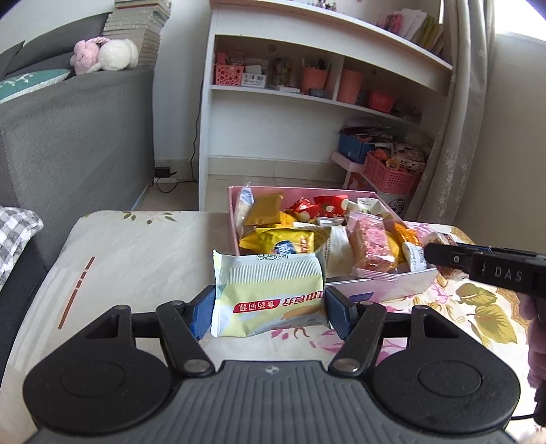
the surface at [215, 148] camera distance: 113 centimeters
